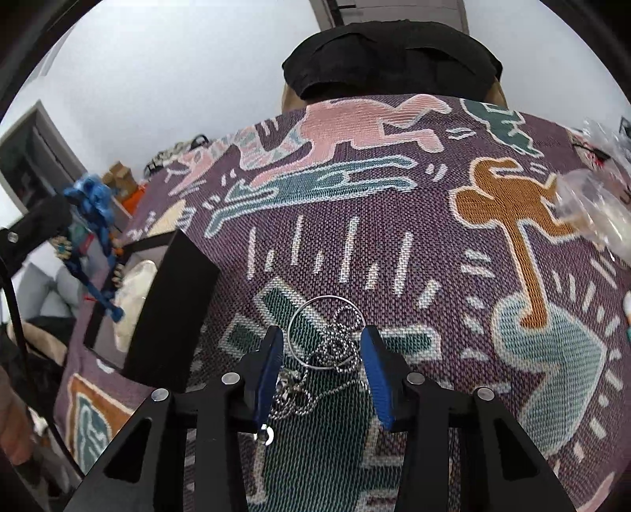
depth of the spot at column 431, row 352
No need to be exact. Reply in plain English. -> The distance from the camera to the spot at column 431, row 352 is 125 millimeters.
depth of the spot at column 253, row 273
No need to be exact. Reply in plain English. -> The distance from the camera to the spot at column 253, row 273 is 196 millimeters.
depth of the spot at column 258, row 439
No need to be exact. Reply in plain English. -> The distance from the camera to the spot at column 258, row 439 is 121 millimeters.
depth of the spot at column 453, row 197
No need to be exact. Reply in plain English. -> The distance from the camera to the spot at column 453, row 197 is 178 millimeters.
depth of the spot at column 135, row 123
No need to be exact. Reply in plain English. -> The distance from the camera to the spot at column 135, row 123 is 1290 millimeters.
